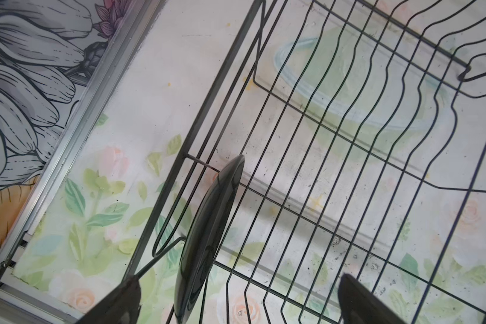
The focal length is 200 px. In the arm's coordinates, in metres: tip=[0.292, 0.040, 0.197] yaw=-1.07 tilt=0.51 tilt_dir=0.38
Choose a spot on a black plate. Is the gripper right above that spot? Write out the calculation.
Black plate: pixel (209, 226)
Spot straight below the gripper: (230, 218)
Gap right in the picture ≈ -0.017 m
Gap up in the picture ≈ 0.019 m, after correcting for the viewing angle (in raw pixels, the point is below the landing spot)
Picture right, in the arm's axes = (cos(yaw), sin(yaw)) = (cos(-1.07), sin(-1.07)) = (0.480, -0.877)
Picture up, in the arm's axes = (-sin(yaw), cos(yaw)) = (0.877, 0.480)
Move = gap right × picture right + gap up × picture up = -0.017 × (0.480, -0.877) + 0.019 × (0.877, 0.480) = (0.009, 0.024) m
Goal = tip + move = (0.292, 0.040) + (0.009, 0.024) = (0.301, 0.064) m
Length of the move = √(0.009² + 0.024²) = 0.026 m
Lined up (within 0.02 m)? 0.026 ≥ 0.02, so no
